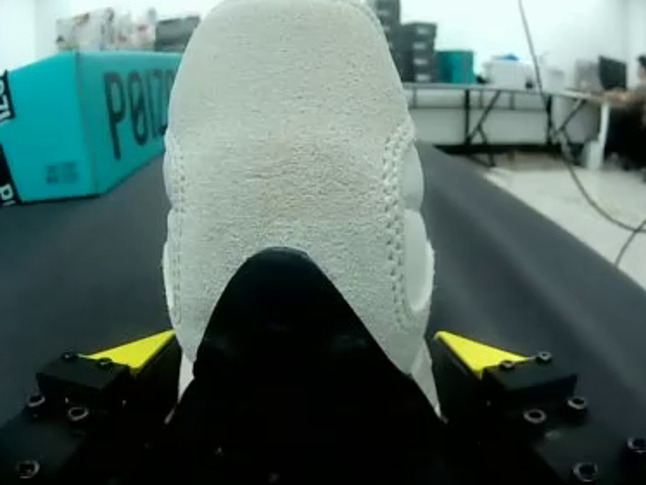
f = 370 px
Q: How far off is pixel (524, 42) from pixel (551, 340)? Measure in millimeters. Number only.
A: 3709
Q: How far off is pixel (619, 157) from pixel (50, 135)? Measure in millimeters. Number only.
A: 4600
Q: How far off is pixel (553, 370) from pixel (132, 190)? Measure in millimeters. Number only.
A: 393
